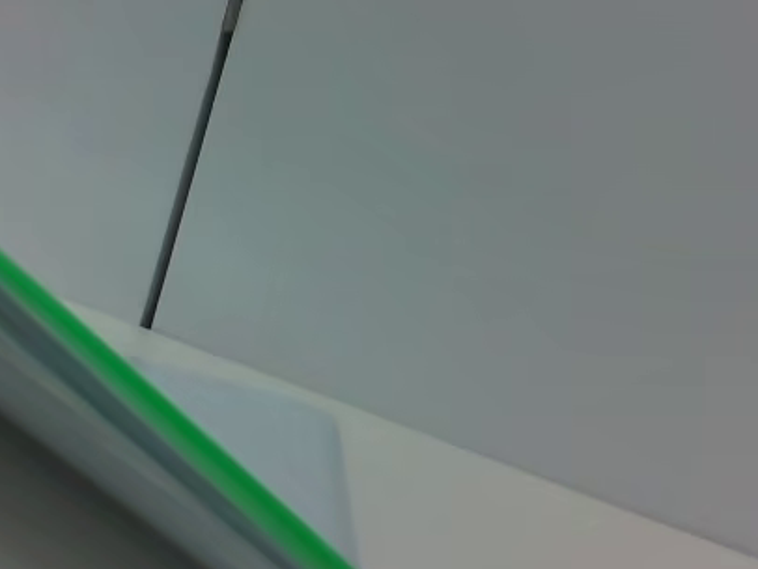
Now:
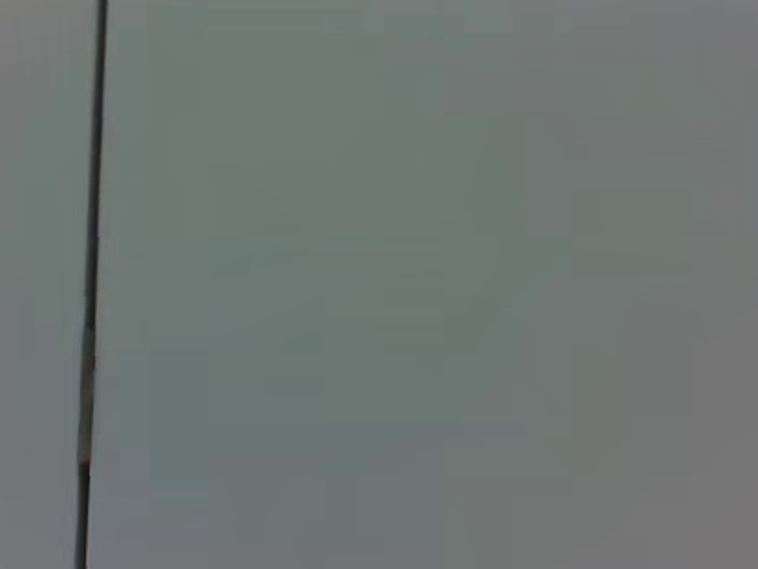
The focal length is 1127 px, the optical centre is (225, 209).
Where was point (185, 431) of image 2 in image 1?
[330, 23]
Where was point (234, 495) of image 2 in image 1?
[361, 96]
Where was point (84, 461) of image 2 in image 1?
[229, 31]
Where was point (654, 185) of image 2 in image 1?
out of view
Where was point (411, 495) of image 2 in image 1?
[537, 139]
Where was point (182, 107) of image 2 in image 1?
out of view
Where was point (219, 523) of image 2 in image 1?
[340, 119]
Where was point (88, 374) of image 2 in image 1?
out of view
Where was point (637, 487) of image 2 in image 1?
out of view
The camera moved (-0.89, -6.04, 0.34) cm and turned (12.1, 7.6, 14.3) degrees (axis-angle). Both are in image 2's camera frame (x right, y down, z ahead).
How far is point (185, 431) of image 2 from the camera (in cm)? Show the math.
In image 1: (330, 23)
Lens distortion: small
With the camera's turn undone = (330, 23) rotated by (-12.1, -7.6, -14.3) degrees = (162, 259)
Shift in y = 259 - 431 = -172 px
Pixels from centre = 259 - 209 = 50 px
Depth = (focal length · move down - pixels from centre · move ahead) / shift = (1127 · (-6.04) - 50 · 0.34) / (-172) = (-6807.08 - 17) / (-172) = -6824.08 / (-172) = 39.7 cm
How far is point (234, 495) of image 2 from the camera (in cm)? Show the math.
In image 1: (361, 96)
Lens distortion: small
With the camera's turn undone = (361, 96) rotated by (-12.1, -7.6, -14.3) degrees = (210, 321)
Shift in y = 321 - 495 = -174 px
Pixels from centre = 321 - 209 = 112 px
Depth = (focal length · move down - pixels from centre · move ahead) / shift = (1127 · (-6.04) - 112 · 0.34) / (-174) = (-6807.08 - 38.08) / (-174) = -6845.16 / (-174) = 39.3 cm
